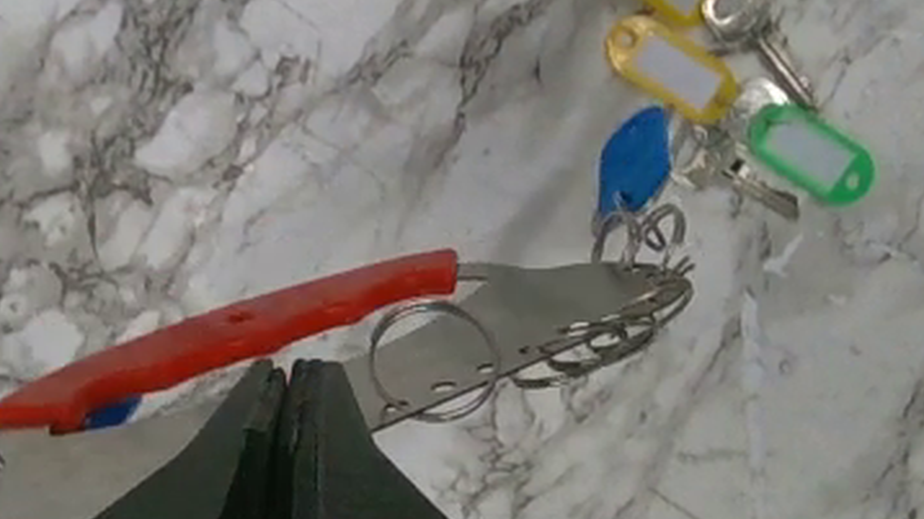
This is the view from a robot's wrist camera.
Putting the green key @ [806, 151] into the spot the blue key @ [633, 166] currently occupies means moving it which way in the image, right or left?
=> left
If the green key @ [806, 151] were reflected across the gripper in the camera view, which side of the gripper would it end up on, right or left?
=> left
